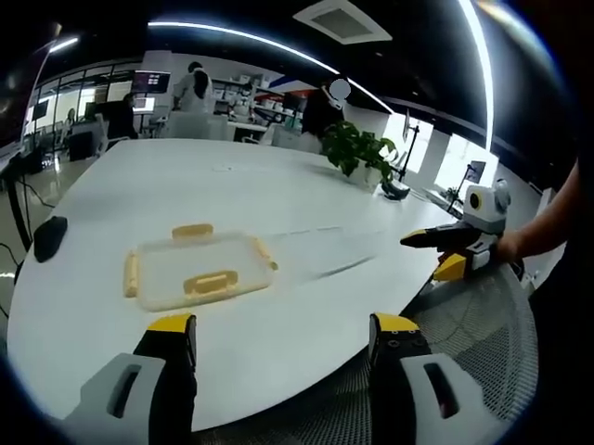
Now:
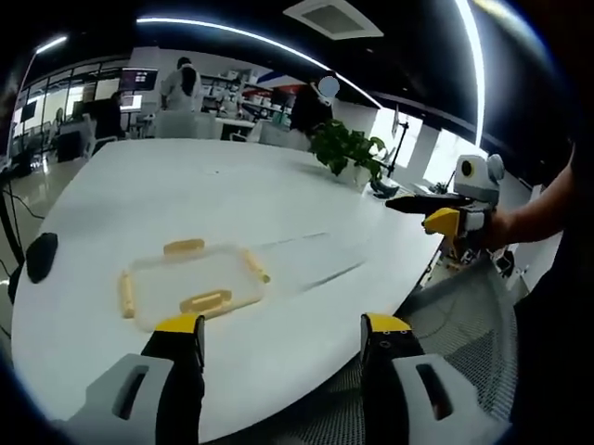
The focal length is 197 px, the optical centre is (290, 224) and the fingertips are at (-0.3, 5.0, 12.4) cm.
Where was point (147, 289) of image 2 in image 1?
[153, 270]
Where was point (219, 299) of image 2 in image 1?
[224, 282]
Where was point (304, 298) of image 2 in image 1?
[314, 287]
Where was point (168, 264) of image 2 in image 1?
[176, 248]
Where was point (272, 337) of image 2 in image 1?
[278, 324]
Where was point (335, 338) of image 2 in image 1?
[343, 330]
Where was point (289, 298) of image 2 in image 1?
[298, 287]
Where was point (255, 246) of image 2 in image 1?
[265, 235]
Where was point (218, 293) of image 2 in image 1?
[224, 274]
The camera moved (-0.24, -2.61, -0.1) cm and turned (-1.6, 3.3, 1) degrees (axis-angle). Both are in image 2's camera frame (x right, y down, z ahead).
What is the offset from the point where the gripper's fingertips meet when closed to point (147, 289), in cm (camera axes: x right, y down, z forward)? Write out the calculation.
Match in image 1: (153, 270)
Lens distortion: too large to triangulate
Depth ≈ 18.8 cm
Right of the camera ≈ -17.7 cm
Down from the camera ≈ 8.2 cm
Offset = (right, down, depth) − fingertips = (-17.7, 8.2, 18.8) − (-0.3, 5.0, 12.4) = (-17.4, 3.2, 6.4) cm
If I closed now, would that point be between the fingertips? no
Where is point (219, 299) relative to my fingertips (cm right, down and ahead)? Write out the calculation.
Match in image 1: (224, 282)
Lens distortion: too large to triangulate
Depth ≈ 19.5 cm
Right of the camera ≈ -7.7 cm
Down from the camera ≈ 8.3 cm
Offset = (right, down, depth) − fingertips = (-7.7, 8.3, 19.5) − (-0.3, 5.0, 12.4) = (-7.4, 3.3, 7.1) cm
If I closed now, would that point be between the fingertips? no
